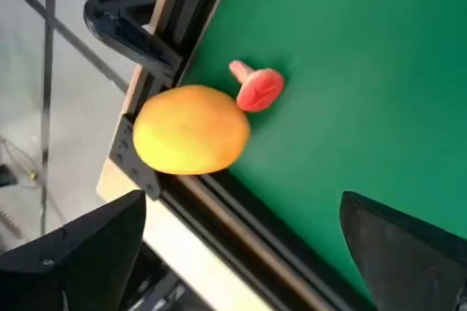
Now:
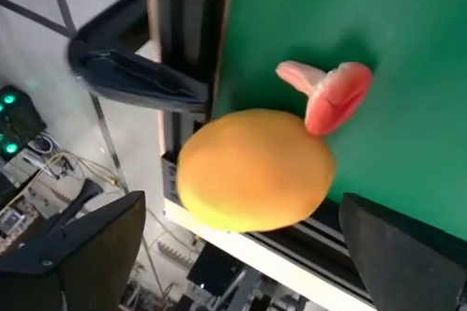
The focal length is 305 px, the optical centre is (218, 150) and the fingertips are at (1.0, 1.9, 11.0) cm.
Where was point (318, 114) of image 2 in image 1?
[246, 95]
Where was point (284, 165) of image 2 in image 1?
[217, 121]
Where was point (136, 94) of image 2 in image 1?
[129, 47]
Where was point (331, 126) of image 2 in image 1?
[252, 105]
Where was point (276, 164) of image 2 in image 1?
[212, 119]
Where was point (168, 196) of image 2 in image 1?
[112, 157]
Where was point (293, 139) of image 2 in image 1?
[227, 107]
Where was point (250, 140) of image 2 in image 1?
[200, 100]
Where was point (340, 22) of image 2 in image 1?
[274, 46]
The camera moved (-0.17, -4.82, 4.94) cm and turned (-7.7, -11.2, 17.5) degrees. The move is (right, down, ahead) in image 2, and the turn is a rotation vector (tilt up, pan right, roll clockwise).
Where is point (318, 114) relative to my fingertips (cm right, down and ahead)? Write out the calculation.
Same point in image 1: (246, 95)
Lens distortion: small
Corrected for the turn = (246, 95) rotated by (7.7, 11.2, -17.5) degrees = (283, 33)
Parallax in y = 33 - 114 = -81 px
Pixels from centre = 33 - 150 = -117 px
Depth = (focal length × move down - pixels from centre × move ahead) / parallax = (305 × (-4.82) - (-117) × 4.94) / (-81) = (-1470.1 - (-577.98)) / (-81) = -892.12 / (-81) = 11.0 cm
Right of the camera = (x - centre x) × depth / focal length = (318 - 218) × 11.0 / 305 = 3.6 cm
Down from the camera = (y - centre y) × depth / focal length = (114 - 150) × 11.0 / 305 = -1.3 cm
From the fingertips = (right, down, depth) - fingertips = (3.6, -1.3, 11.0) - (1.0, 1.9, 11.0) = (2.6, -3.2, 0.0) cm
Between the fingers? no
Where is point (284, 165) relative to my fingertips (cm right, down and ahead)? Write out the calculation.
Same point in image 1: (217, 121)
Lens distortion: small
Corrected for the turn = (217, 121) rotated by (7.7, 11.2, -17.5) degrees = (262, 71)
Parallax in y = 71 - 165 = -94 px
Pixels from centre = 71 - 150 = -79 px
Depth = (focal length × move down - pixels from centre × move ahead) / parallax = (305 × (-4.82) - (-79) × 4.94) / (-94) = (-1470.1 - (-390.26)) / (-94) = -1079.84 / (-94) = 11.5 cm
Right of the camera = (x - centre x) × depth / focal length = (284 - 218) × 11.5 / 305 = 2.5 cm
Down from the camera = (y - centre y) × depth / focal length = (165 - 150) × 11.5 / 305 = 0.6 cm
From the fingertips = (right, down, depth) - fingertips = (2.5, 0.6, 11.5) - (1.0, 1.9, 11.0) = (1.5, -1.3, 0.5) cm
Between the fingers? maybe
